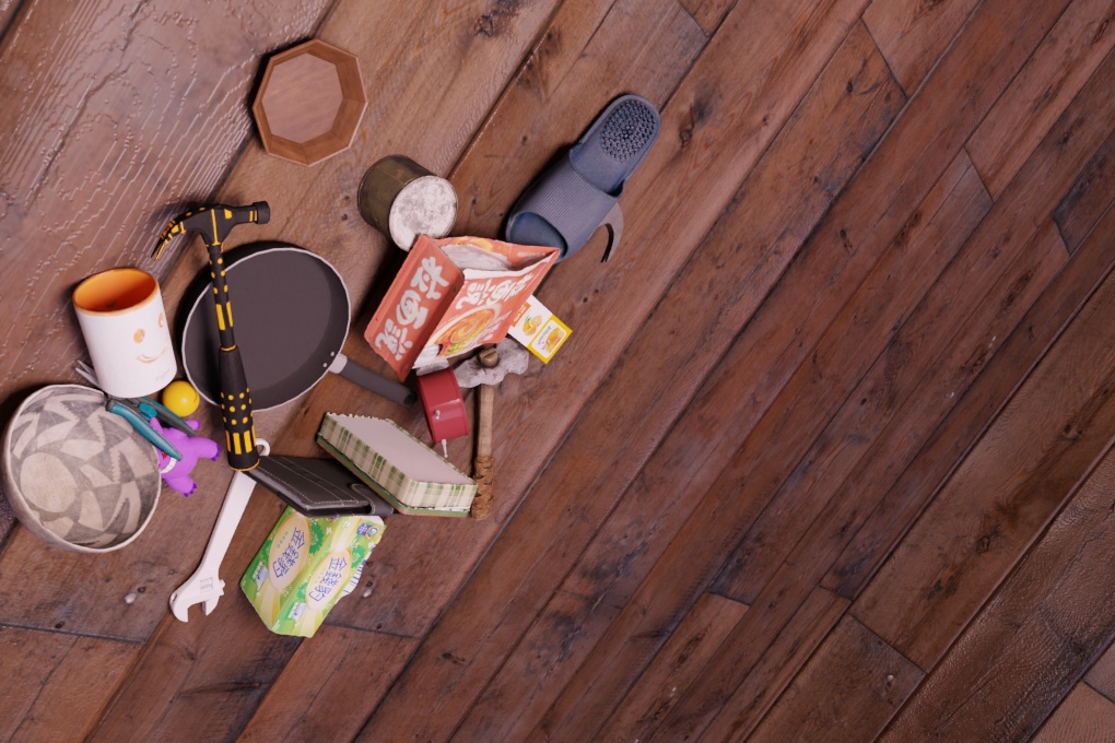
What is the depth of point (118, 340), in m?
0.971
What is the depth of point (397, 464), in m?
1.220
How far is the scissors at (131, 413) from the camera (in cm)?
107.3
